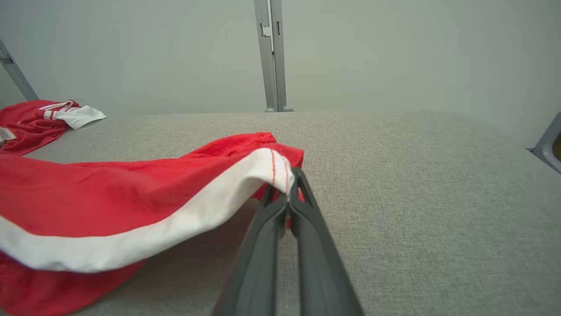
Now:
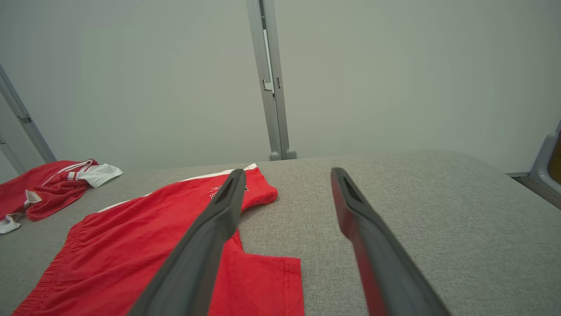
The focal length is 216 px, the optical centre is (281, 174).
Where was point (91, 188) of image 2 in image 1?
[70, 129]
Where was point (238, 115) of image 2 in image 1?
[233, 64]
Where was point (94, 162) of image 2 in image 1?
[75, 104]
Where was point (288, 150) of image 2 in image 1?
[285, 107]
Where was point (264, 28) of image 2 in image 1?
out of view
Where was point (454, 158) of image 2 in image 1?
[461, 118]
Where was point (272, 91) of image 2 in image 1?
[271, 40]
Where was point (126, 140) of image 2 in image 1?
[113, 87]
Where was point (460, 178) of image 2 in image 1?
[464, 138]
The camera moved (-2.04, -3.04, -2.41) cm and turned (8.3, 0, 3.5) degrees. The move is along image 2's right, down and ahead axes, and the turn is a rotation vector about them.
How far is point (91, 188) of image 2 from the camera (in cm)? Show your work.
Same point in image 1: (70, 129)
Lens distortion: too large to triangulate
Estimated depth ≈ 43.7 cm
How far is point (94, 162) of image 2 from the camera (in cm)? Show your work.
Same point in image 1: (75, 104)
Lens distortion: too large to triangulate
Estimated depth ≈ 49.1 cm
